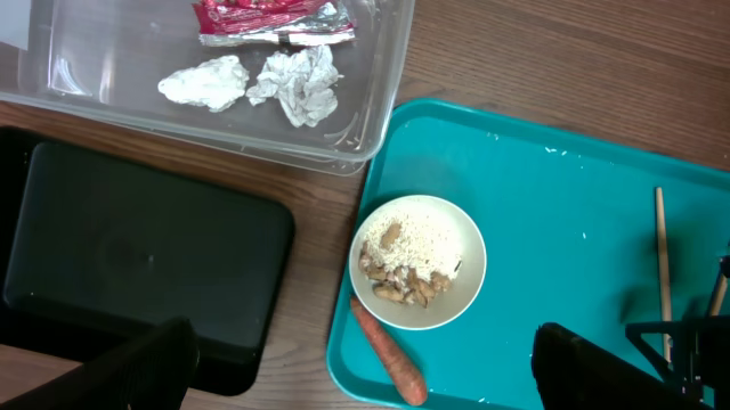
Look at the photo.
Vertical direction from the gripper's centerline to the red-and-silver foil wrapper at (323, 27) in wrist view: up
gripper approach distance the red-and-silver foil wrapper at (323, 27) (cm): 27.2
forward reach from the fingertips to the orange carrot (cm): 17.1
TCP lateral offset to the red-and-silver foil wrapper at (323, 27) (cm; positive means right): -3.6
